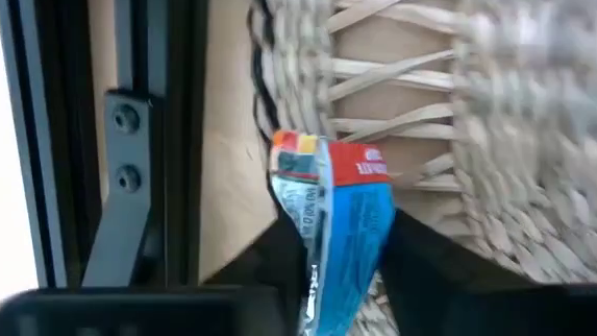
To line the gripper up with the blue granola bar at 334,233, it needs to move 0.3cm left.
